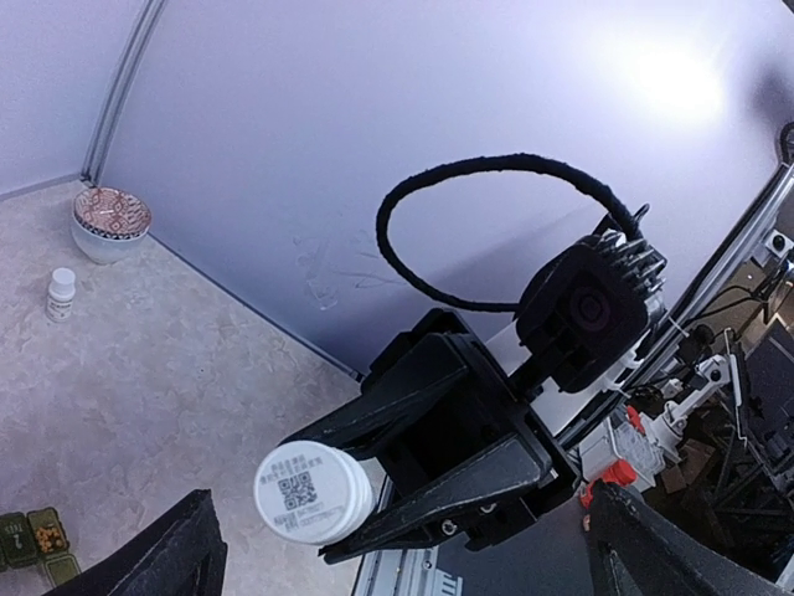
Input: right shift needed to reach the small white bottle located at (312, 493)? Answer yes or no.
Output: No.
